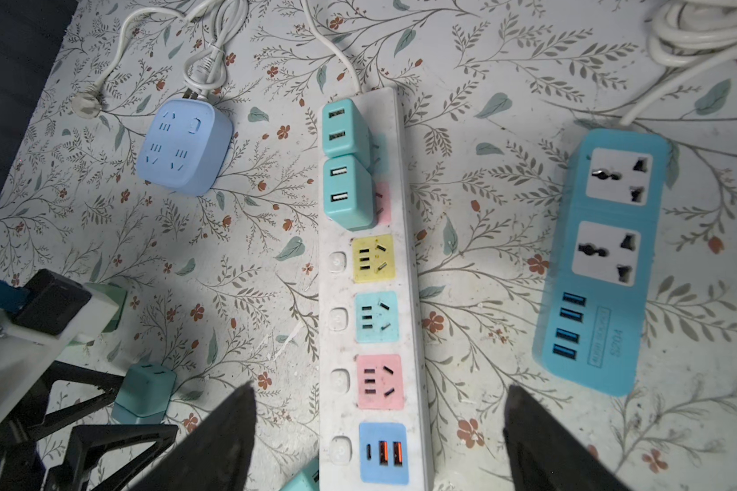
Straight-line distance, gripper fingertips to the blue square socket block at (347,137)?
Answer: 0.164 m.
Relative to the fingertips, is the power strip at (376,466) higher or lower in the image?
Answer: In the image, the power strip at (376,466) appears lower than the fingertips.
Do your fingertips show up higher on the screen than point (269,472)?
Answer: Yep.
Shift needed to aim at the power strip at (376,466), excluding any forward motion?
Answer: Correction is 0.001 m to the left and 0.138 m down.
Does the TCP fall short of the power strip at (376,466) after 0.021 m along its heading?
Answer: Yep
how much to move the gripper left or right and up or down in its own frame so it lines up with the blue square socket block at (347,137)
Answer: To line the gripper up with the blue square socket block at (347,137) in its own frame, it should move 0.021 m to the left and 0.048 m up.
